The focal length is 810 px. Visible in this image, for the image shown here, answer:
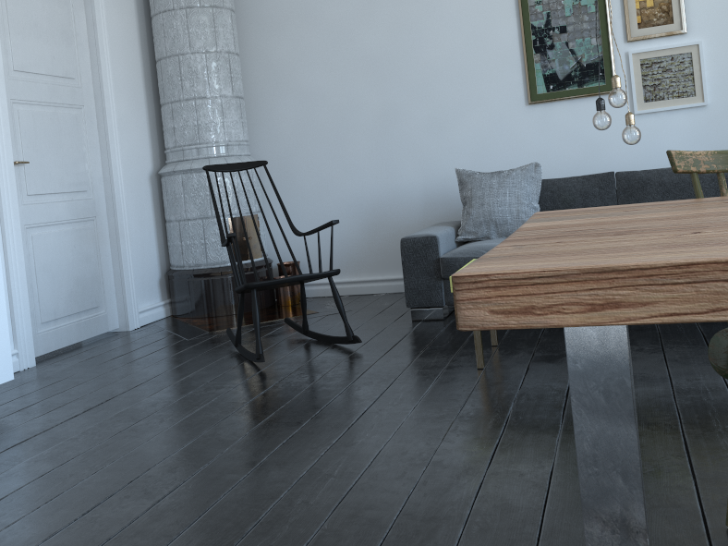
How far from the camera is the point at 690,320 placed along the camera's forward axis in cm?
84

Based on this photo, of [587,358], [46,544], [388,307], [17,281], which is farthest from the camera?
[388,307]

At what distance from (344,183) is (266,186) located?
0.62m

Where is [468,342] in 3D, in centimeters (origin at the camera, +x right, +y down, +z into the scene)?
(50, 33, 399)

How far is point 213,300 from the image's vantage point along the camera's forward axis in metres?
5.55

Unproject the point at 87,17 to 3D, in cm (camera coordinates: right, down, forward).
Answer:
(-181, -167, 512)

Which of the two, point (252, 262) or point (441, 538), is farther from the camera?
point (252, 262)

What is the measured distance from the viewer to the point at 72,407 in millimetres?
3444

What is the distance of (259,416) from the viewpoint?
307 cm

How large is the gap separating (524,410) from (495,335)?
3.37ft

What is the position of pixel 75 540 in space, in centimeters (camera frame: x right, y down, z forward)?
(-73, 67, 209)

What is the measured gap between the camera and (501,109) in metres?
5.49

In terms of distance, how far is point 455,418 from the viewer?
9.18 feet

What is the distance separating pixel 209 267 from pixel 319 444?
3.08 metres

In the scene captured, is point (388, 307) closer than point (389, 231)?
Yes

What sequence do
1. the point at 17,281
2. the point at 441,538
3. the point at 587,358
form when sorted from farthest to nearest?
the point at 17,281 → the point at 441,538 → the point at 587,358

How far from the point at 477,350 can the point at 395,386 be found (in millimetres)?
393

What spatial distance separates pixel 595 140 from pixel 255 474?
373 centimetres

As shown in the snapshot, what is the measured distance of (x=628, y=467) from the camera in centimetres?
114

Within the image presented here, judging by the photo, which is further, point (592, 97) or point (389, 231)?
point (389, 231)

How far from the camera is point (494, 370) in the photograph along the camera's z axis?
11.2 feet

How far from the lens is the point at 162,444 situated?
9.26ft

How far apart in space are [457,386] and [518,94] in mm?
2850
